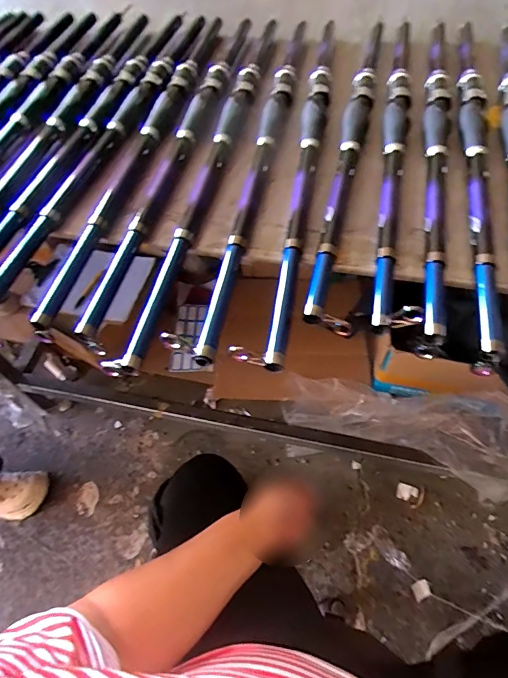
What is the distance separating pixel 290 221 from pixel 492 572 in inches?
38.43

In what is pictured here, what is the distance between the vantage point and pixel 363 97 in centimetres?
55.1

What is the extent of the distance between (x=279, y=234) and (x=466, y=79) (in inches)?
14.43

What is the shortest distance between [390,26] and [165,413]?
89.1cm

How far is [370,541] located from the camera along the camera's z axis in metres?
1.01

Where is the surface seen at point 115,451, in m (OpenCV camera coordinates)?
(-0.395, 0.322, 1.189)

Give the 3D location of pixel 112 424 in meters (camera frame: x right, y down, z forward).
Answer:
(-0.413, 0.249, 1.217)

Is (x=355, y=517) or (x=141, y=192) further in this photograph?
(x=355, y=517)

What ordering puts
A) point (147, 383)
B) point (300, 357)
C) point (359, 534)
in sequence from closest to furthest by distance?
point (359, 534)
point (300, 357)
point (147, 383)

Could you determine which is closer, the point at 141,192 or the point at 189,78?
the point at 141,192

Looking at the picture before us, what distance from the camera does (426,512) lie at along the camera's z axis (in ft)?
3.42

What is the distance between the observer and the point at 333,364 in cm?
117.2

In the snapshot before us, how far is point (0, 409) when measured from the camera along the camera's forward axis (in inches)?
49.65

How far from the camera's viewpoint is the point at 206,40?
696mm

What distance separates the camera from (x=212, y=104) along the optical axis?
0.58 meters

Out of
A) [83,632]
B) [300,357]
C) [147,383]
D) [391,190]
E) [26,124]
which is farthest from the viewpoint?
[147,383]

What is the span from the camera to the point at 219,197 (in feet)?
1.60

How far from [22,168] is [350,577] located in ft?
3.39

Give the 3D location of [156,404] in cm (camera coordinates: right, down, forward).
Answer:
(-24.2, 16.2, 103.3)

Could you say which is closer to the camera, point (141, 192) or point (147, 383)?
point (141, 192)

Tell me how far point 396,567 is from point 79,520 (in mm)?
798

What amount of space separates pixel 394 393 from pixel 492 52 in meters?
0.70

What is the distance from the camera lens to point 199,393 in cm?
130.5
